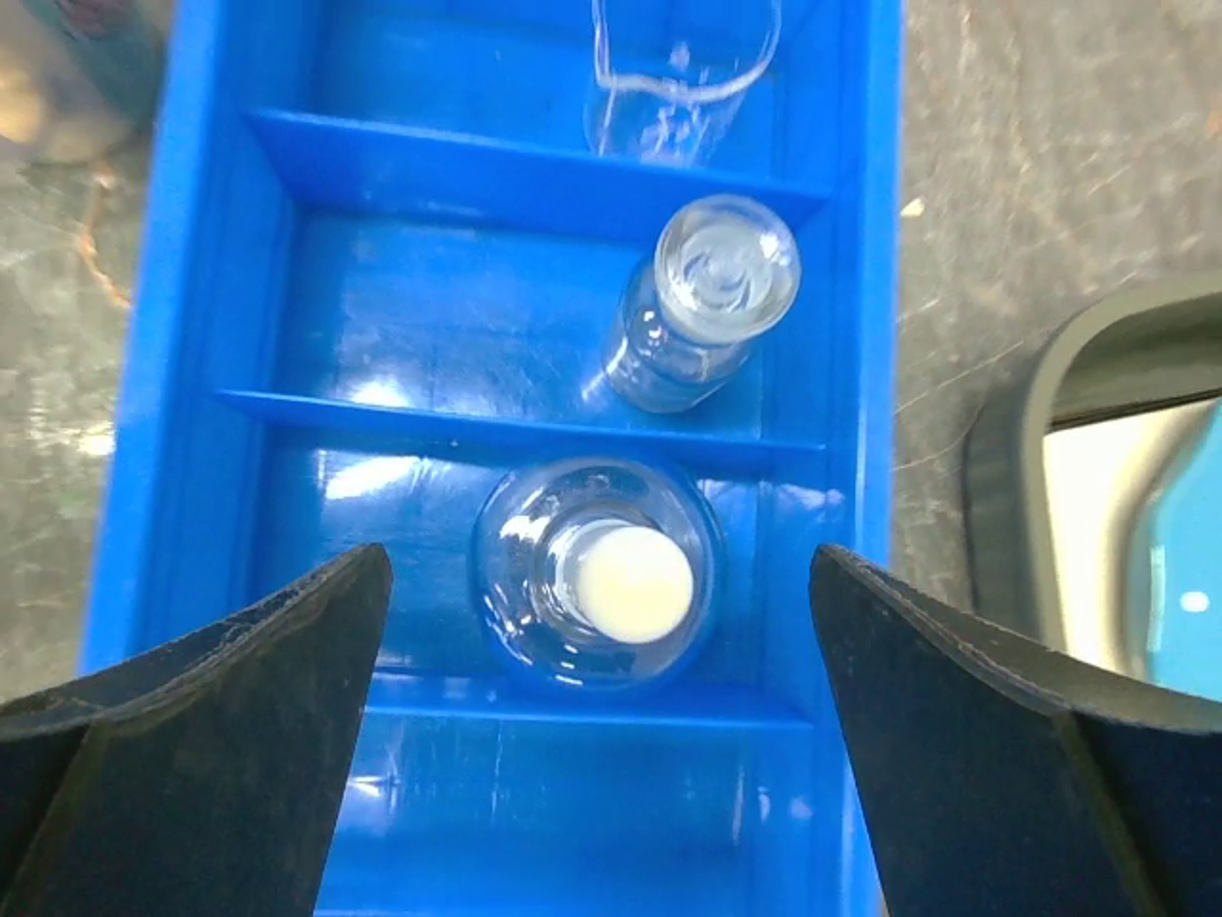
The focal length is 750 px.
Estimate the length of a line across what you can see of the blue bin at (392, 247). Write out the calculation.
Real size ~ 19.6 cm
Edges: (117, 448), (890, 462)
Size in the image = sqrt((890 - 117)**2 + (462 - 448)**2) = 773 px
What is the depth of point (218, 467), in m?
0.217
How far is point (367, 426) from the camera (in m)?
0.251
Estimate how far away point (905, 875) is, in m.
0.104
